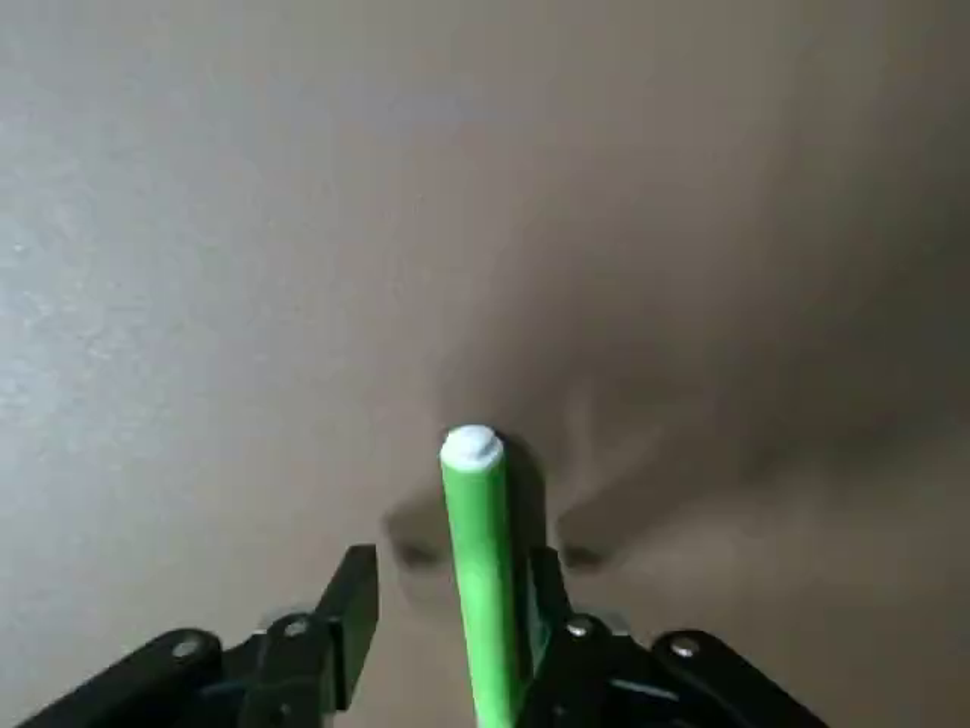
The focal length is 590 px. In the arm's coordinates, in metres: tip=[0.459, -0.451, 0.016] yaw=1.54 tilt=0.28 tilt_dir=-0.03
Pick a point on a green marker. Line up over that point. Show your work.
Green marker: at (485, 563)
Where the gripper would land: (454, 572)
Offset right in the picture ≈ 0.008 m
Offset up in the picture ≈ 0.004 m
Picture right, in the arm's axes = (cos(yaw), sin(yaw)) = (cos(1.54), sin(1.54)) = (0.031, 1.000)
Picture up, in the arm's axes = (-sin(yaw), cos(yaw)) = (-1.000, 0.031)
Move = offset right · picture right + offset up · picture up = 0.008 · (0.031, 1.000) + 0.004 · (-1.000, 0.031) = (-0.004, 0.008) m
Goal = tip + move = (0.459, -0.451) + (-0.004, 0.008) = (0.455, -0.443) m
Length of the move = √((-0.004)² + 0.008²) = 0.009 m
Lined up to begin with (within 0.02 m)? 0.009 < 0.02, so yes
